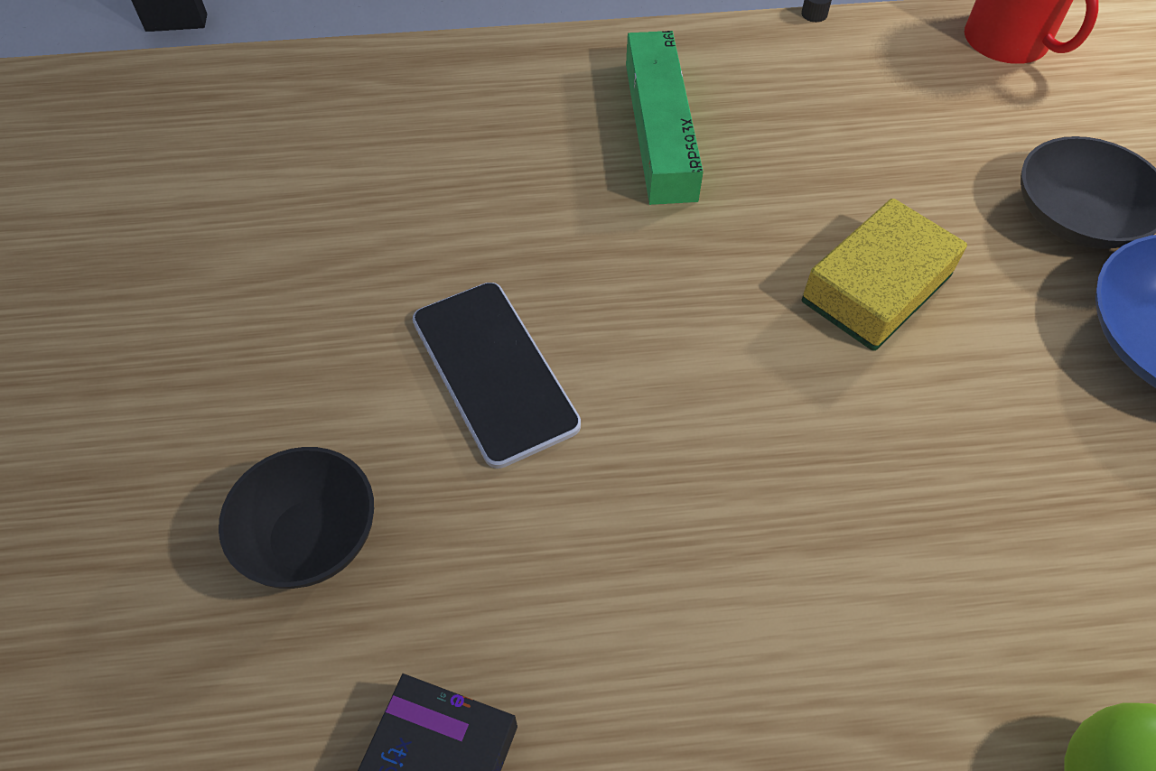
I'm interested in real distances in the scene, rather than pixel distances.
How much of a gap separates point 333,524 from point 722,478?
0.27 m

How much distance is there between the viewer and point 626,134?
83.9 cm

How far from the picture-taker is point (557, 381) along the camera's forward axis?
2.240ft

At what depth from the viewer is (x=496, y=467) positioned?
25.50 inches

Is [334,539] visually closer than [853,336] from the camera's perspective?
Yes

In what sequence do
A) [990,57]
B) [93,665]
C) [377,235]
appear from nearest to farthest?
[93,665] → [377,235] → [990,57]

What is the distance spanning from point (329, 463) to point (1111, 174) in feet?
2.26

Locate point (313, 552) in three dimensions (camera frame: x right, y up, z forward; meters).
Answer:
(-0.176, -0.111, 0.612)

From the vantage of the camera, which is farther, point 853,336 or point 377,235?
point 377,235

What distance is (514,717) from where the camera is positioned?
1.739ft

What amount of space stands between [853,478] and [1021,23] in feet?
1.67

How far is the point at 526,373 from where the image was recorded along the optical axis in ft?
2.25

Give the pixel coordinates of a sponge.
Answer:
[882,273]

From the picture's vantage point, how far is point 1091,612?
1.948ft

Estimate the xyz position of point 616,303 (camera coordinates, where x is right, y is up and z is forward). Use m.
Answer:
(0.031, 0.065, 0.732)

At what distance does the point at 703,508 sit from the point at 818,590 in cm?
9.2

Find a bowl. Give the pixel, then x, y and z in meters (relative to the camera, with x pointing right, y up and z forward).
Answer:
(1090,191), at (0.443, 0.167, 0.794)

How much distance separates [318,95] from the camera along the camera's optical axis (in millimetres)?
868

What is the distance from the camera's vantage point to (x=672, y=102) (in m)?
0.81
